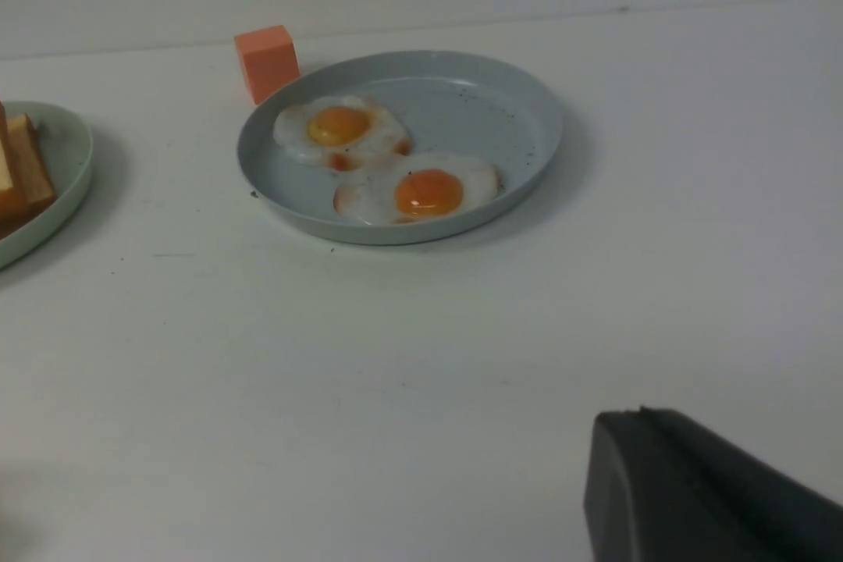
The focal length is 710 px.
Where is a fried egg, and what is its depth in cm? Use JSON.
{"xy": [338, 131], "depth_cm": 43.1}
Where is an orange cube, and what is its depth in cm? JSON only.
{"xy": [265, 48], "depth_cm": 46.7}
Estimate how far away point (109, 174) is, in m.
0.45
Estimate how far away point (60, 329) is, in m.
0.35
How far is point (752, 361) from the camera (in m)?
0.29
